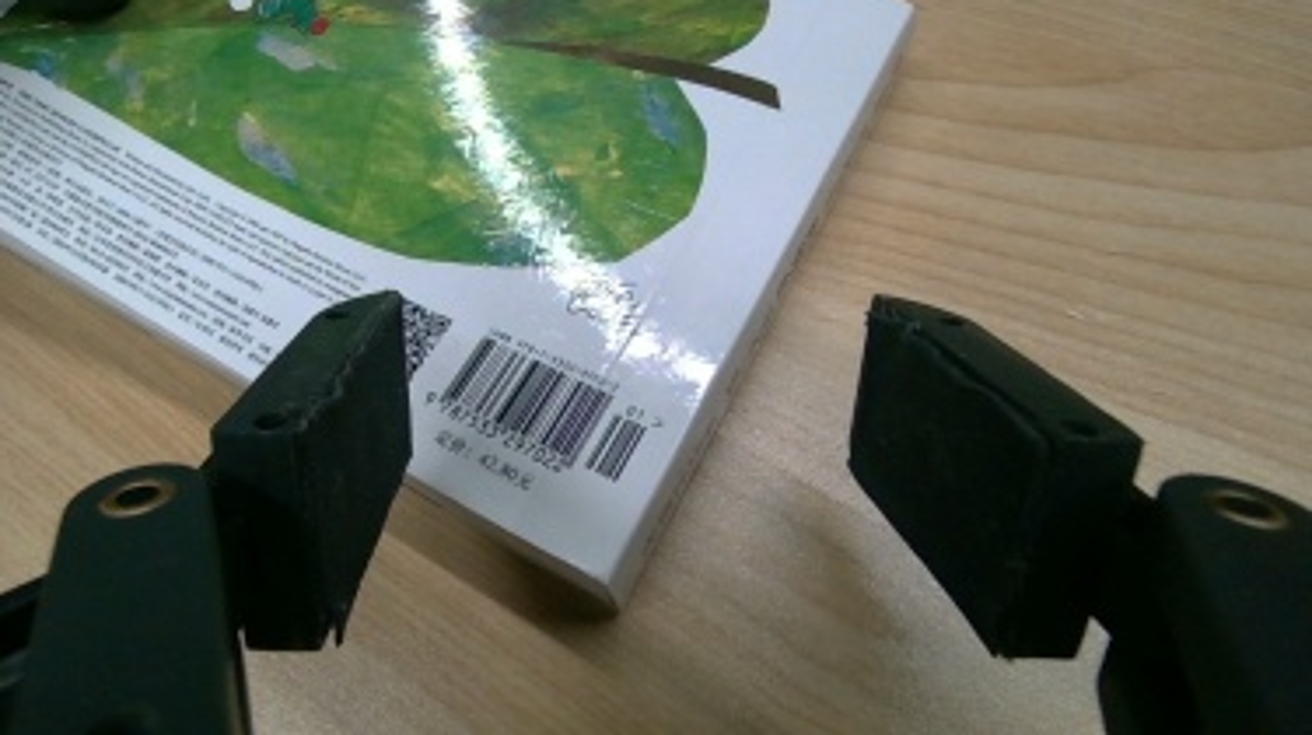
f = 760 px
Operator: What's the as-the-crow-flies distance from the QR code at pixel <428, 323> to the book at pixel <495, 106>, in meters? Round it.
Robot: 0.05 meters
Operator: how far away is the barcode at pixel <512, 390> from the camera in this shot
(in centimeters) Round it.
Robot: 12 centimeters
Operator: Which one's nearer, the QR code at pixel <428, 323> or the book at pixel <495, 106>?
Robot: the QR code
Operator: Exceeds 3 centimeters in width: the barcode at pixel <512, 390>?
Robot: no
